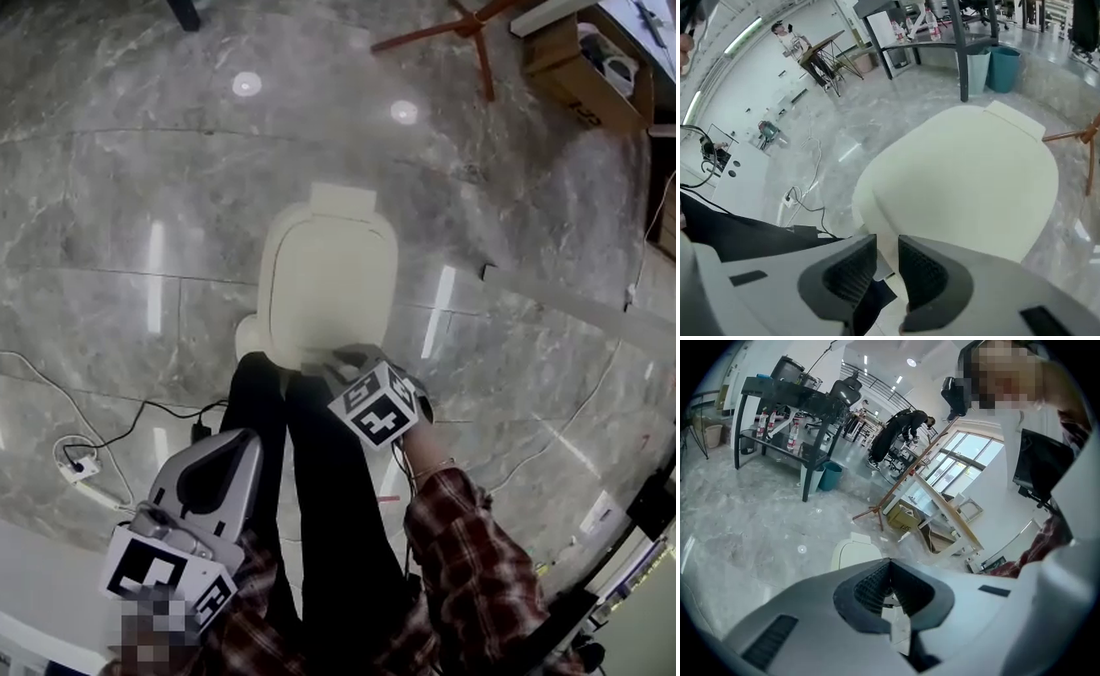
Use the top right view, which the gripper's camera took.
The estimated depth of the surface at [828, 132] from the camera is 121.5cm.
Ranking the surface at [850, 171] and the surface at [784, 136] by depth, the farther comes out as the surface at [784, 136].
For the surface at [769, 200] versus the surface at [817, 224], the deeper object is the surface at [769, 200].
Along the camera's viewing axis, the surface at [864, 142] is 90.0cm out.
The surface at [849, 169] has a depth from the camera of 81.6cm.
